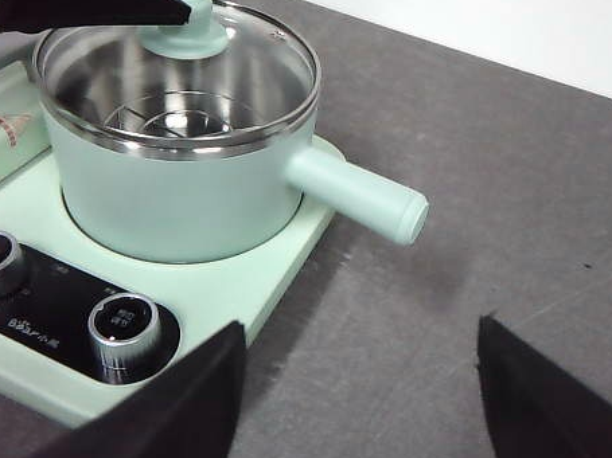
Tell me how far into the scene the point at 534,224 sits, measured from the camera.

Close to 50.1 cm.

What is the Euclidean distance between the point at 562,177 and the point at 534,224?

Best guess: 8.2 cm.

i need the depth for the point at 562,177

Around 55.1 cm.

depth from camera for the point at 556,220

Estimated at 50.6 cm.

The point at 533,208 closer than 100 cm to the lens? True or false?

true

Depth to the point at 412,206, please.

Around 32.2 cm.

